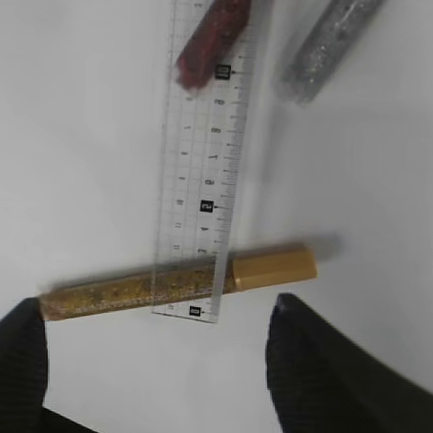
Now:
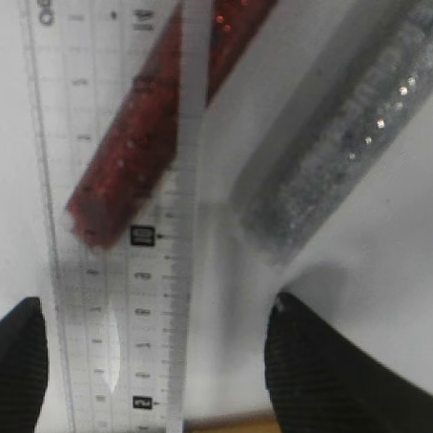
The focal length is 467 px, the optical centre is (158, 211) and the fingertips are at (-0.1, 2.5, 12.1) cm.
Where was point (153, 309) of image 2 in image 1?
[223, 128]
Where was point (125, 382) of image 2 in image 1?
[197, 188]
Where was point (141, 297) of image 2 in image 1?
[216, 118]
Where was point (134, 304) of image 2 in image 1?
[211, 124]
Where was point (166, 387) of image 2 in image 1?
[224, 193]
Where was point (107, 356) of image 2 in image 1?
[189, 165]
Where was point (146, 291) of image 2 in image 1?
[220, 113]
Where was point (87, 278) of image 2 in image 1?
[185, 103]
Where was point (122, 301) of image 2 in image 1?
[204, 122]
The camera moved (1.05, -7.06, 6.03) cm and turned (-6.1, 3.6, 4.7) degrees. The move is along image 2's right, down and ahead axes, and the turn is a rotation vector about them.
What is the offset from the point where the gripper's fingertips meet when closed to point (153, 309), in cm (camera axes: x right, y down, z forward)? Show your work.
Match in image 1: (223, 128)
Lens distortion: small
Corrected for the turn = (223, 128) rotated by (6.1, -3.6, -4.7) degrees = (185, 72)
Disparity in y = 72 - 309 = -237 px
Pixels from centre = 72 - 211 = -139 px
Depth = (focal length · move down - pixels from centre · move ahead) / disparity = (467 · (-7.06) - (-139) · 6.03) / (-237) = (-3297.02 - (-838.17)) / (-237) = -2458.85 / (-237) = 10.4 cm
Right of the camera = (x - centre x) · depth / focal length = (153 - 158) · 10.4 / 467 = -0.1 cm
Down from the camera = (y - centre y) · depth / focal length = (309 - 211) · 10.4 / 467 = 2.2 cm
Offset = (right, down, depth) - fingertips = (-0.1, 2.2, 10.4) - (-0.1, 2.5, 12.1) = (0.0, -0.3, -1.7) cm
Between the fingers? maybe
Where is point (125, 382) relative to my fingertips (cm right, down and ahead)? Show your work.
Match in image 1: (197, 188)
Lens distortion: small
Corrected for the turn = (197, 188) rotated by (6.1, -3.6, -4.7) degrees = (164, 136)
Disparity in y = 136 - 382 = -246 px
Pixels from centre = 136 - 211 = -75 px
Depth = (focal length · move down - pixels from centre · move ahead) / disparity = (467 · (-7.06) - (-75) · 6.03) / (-246) = (-3297.02 - (-452.25)) / (-246) = -2844.77 / (-246) = 11.6 cm
Right of the camera = (x - centre x) · depth / focal length = (125 - 158) · 11.6 / 467 = -0.8 cm
Down from the camera = (y - centre y) · depth / focal length = (382 - 211) · 11.6 / 467 = 4.2 cm
Offset = (right, down, depth) - fingertips = (-0.8, 4.2, 11.6) - (-0.1, 2.5, 12.1) = (-0.7, 1.7, -0.5) cm
Between the fingers? maybe
